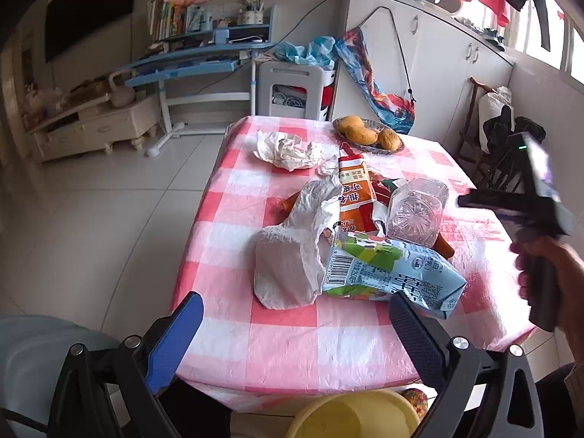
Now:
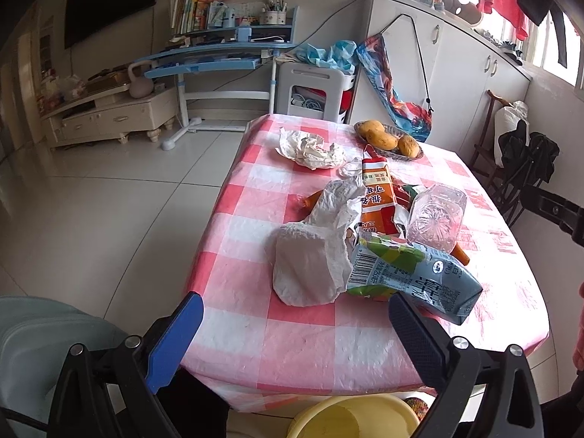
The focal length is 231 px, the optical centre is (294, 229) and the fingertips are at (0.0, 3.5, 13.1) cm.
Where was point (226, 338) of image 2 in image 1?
[212, 345]
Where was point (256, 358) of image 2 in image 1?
[241, 362]
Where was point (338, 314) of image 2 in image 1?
[319, 315]
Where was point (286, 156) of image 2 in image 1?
[263, 159]
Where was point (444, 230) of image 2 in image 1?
[423, 224]
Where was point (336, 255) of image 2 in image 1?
[310, 258]
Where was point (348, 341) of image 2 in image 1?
[331, 342]
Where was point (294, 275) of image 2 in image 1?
[274, 279]
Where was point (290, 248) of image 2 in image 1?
[268, 252]
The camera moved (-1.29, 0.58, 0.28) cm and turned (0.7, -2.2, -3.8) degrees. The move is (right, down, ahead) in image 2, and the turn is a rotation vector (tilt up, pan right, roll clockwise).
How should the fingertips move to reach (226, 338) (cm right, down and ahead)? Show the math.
Same point in image 1: (212, 345)
Lens distortion: too large to triangulate
Depth ≈ 15.9 cm
Right of the camera ≈ -5.3 cm
Down from the camera ≈ 8.5 cm
Offset = (right, down, depth) - fingertips = (-5.3, 8.5, 15.9) - (0.0, 3.5, 13.1) = (-5.3, 5.0, 2.8) cm
Between the fingers? no
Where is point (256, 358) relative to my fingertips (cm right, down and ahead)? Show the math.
Same point in image 1: (241, 362)
Lens distortion: too large to triangulate
Depth ≈ 15.2 cm
Right of the camera ≈ -2.9 cm
Down from the camera ≈ 9.7 cm
Offset = (right, down, depth) - fingertips = (-2.9, 9.7, 15.2) - (0.0, 3.5, 13.1) = (-2.9, 6.2, 2.1) cm
Between the fingers? no
